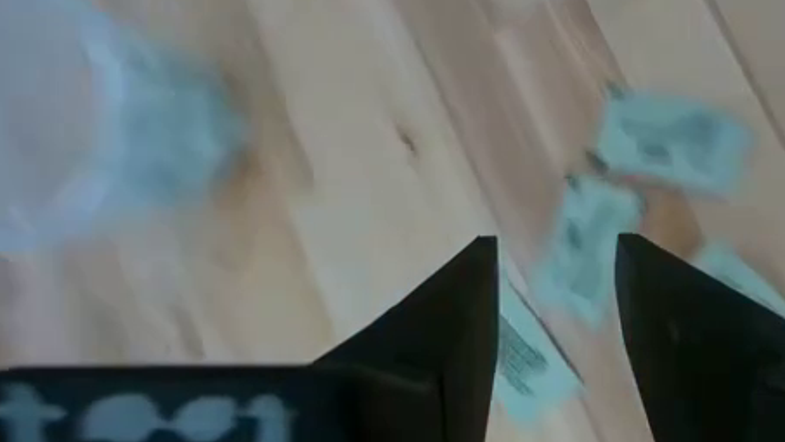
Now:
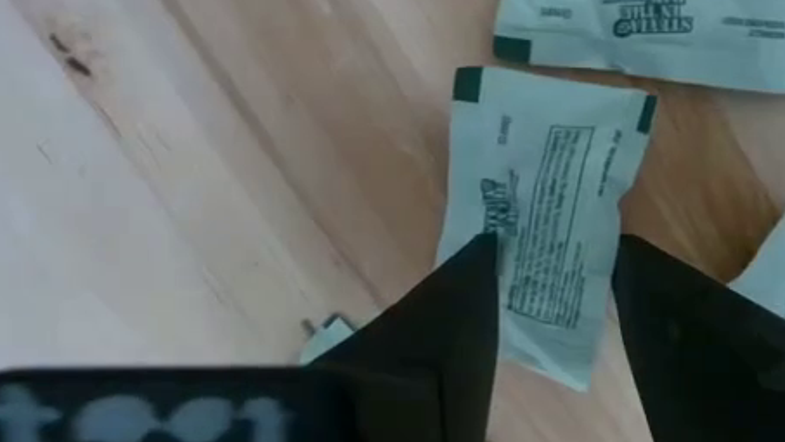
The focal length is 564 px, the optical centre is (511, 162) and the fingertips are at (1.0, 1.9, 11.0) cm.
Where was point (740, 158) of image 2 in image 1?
[692, 219]
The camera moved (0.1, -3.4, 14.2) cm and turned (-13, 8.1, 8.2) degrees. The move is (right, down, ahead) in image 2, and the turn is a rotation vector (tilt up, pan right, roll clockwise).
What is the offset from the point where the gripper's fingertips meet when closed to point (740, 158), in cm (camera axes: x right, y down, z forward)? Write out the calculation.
Same point in image 1: (692, 219)
Lens distortion: small
Corrected for the turn = (692, 219) rotated by (13, -8.1, -8.2) degrees = (605, 71)
Disparity in x = 605 - 740 = -135 px
Pixels from centre = 605 - 511 = 94 px
Depth = (focal length * move right - pixels from centre * move ahead) / disparity = (564 * 0.1 - 94 * 14.2) / (-135) = (56.4 - 1334.8) / (-135) = -1278.4 / (-135) = 9.5 cm
Right of the camera = (x - centre x) * depth / focal length = (740 - 511) * 9.5 / 564 = 3.9 cm
Down from the camera = (y - centre y) * depth / focal length = (158 - 162) * 9.5 / 564 = -0.1 cm
Offset = (right, down, depth) - fingertips = (3.9, -0.1, 9.5) - (1.0, 1.9, 11.0) = (2.9, -2.0, -1.5) cm
Between the fingers? no
